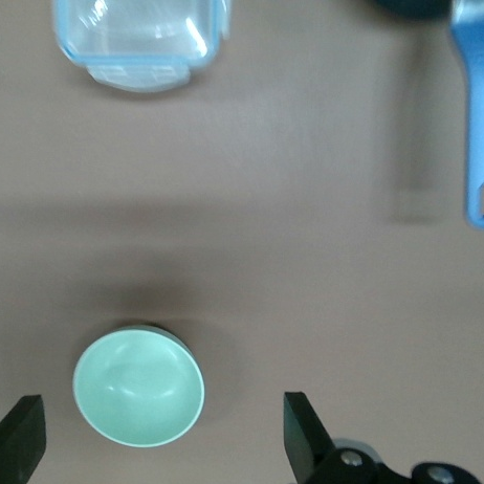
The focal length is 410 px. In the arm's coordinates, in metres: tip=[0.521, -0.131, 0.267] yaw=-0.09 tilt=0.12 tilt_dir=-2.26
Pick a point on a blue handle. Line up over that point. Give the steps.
Blue handle: pixel (483, 39)
Spot straight below the gripper: (195, 254)
Offset right in the image ≈ 0.216 m
Offset up in the image ≈ 0.180 m
Image right, in the arm's axes = (cos(yaw), sin(yaw)) = (cos(-0.09), sin(-0.09)) = (0.996, -0.090)
Image up, in the arm's axes = (-sin(yaw), cos(yaw)) = (0.090, 0.996)
Move = offset right × image right + offset up × image up = 0.216 × (0.996, -0.090) + 0.180 × (0.090, 0.996) = (0.231, 0.160) m
Goal = tip + move = (0.521, -0.131) + (0.231, 0.160) = (0.752, 0.029) m
Length of the move = √(0.231² + 0.160²) = 0.281 m
Already lined up (within 0.02 m)? 0.281 ≥ 0.02, so no
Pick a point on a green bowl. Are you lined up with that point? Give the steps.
Green bowl: pixel (138, 387)
Spot straight below the gripper: (195, 254)
Offset right in the image ≈ -0.065 m
Offset up in the image ≈ -0.149 m
Image right, in the arm's axes = (cos(yaw), sin(yaw)) = (cos(-0.09), sin(-0.09)) = (0.996, -0.090)
Image up, in the arm's axes = (-sin(yaw), cos(yaw)) = (0.090, 0.996)
Move = offset right × image right + offset up × image up = -0.065 × (0.996, -0.090) + (-0.149) × (0.090, 0.996) = (-0.078, -0.143) m
Goal = tip + move = (0.521, -0.131) + (-0.078, -0.143) = (0.443, -0.274) m
Length of the move = √((-0.078)² + (-0.143)²) = 0.163 m
Lined up (within 0.02 m)? 0.163 ≥ 0.02, so no
